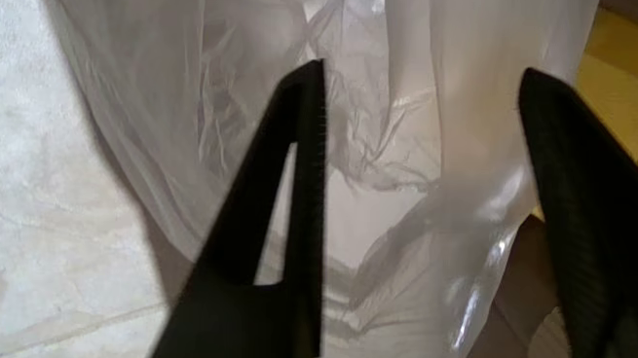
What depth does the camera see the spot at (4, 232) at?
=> 43.2 centimetres from the camera.
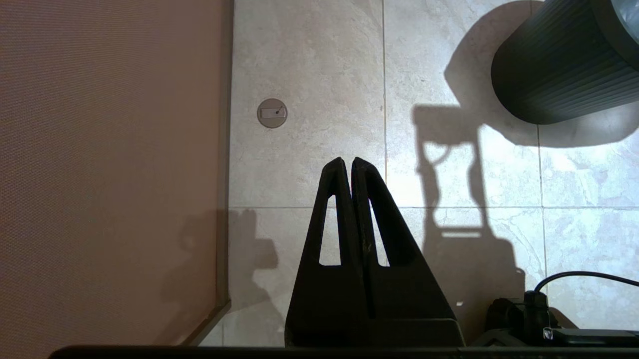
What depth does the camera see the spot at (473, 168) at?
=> 63.5 centimetres from the camera.
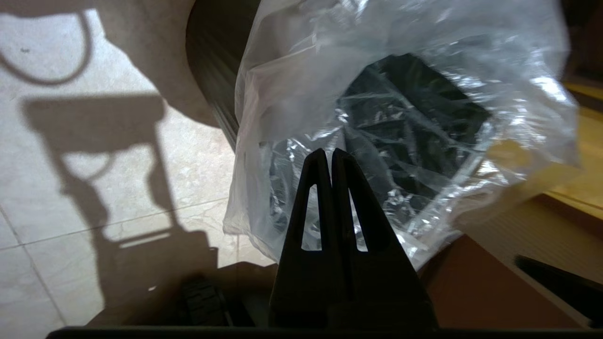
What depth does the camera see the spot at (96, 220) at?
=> 45.2 centimetres from the camera.
